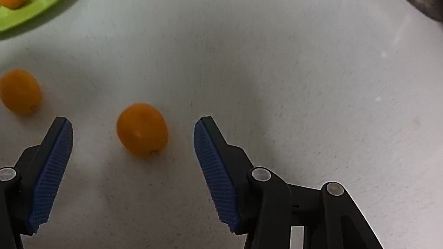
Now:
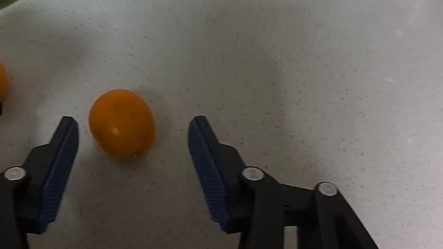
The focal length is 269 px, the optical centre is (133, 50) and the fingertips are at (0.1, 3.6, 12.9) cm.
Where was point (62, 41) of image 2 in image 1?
[85, 63]
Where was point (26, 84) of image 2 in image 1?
[56, 99]
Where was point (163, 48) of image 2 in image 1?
[171, 71]
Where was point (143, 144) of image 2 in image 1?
[159, 145]
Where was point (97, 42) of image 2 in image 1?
[115, 65]
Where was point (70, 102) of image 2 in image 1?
[96, 114]
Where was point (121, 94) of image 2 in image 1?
[142, 107]
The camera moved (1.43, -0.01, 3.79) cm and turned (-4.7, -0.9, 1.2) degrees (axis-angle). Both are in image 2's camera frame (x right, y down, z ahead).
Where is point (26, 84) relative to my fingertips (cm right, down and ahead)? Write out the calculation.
Same point in image 1: (56, 99)
Lens distortion: too large to triangulate
Estimated depth ≈ 16.7 cm
Right of the camera ≈ -7.1 cm
Down from the camera ≈ 2.3 cm
From the fingertips = (right, down, depth) - fingertips = (-7.1, 2.3, 16.7) - (0.1, 3.6, 12.9) = (-7.2, -1.3, 3.8) cm
Would closing now pinch that exact spot? no
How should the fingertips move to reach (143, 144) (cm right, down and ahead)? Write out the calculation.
Same point in image 1: (159, 145)
Lens distortion: too large to triangulate
Estimated depth ≈ 11.6 cm
Right of the camera ≈ 0.5 cm
Down from the camera ≈ 4.2 cm
From the fingertips = (right, down, depth) - fingertips = (0.5, 4.2, 11.6) - (0.1, 3.6, 12.9) = (0.4, 0.6, -1.3) cm
Would closing now pinch that exact spot? yes
